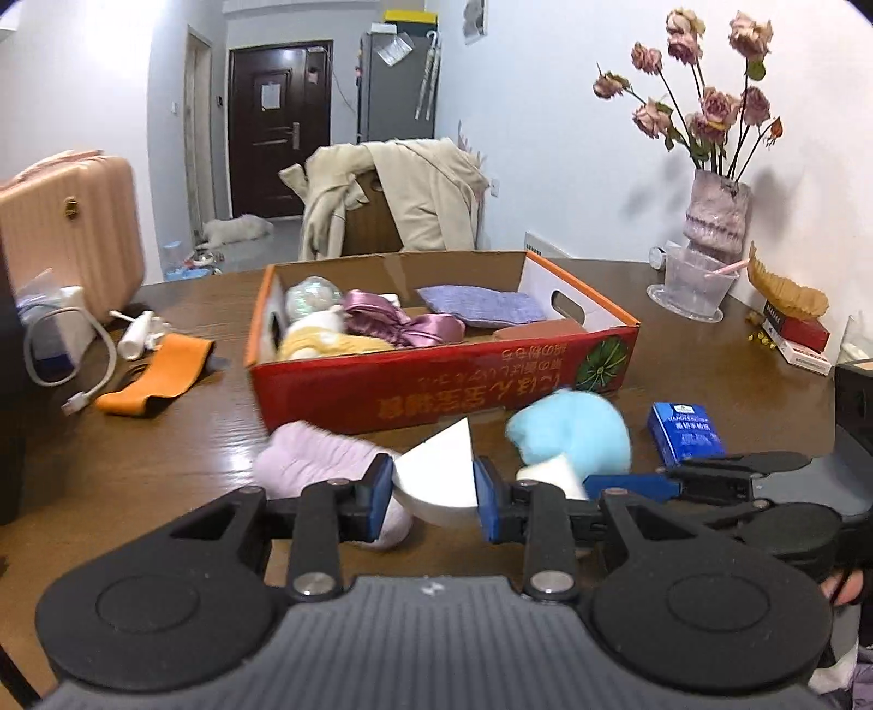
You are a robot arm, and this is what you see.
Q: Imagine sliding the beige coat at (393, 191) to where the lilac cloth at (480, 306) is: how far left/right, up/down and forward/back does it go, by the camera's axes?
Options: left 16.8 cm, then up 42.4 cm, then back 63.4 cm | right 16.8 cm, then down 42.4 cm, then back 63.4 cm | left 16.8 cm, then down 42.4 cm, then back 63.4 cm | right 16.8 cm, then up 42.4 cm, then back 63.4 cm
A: right 16.8 cm, then down 42.4 cm, then back 63.4 cm
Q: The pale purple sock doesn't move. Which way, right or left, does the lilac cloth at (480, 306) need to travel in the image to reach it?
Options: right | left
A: left
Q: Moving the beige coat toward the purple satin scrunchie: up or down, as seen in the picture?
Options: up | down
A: down
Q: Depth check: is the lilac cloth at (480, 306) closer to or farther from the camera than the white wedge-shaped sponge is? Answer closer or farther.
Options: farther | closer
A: farther
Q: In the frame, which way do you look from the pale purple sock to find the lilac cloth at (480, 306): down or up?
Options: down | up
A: up
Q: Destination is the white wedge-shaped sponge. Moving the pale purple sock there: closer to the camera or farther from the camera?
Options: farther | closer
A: closer
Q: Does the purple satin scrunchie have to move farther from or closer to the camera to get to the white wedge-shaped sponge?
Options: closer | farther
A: closer
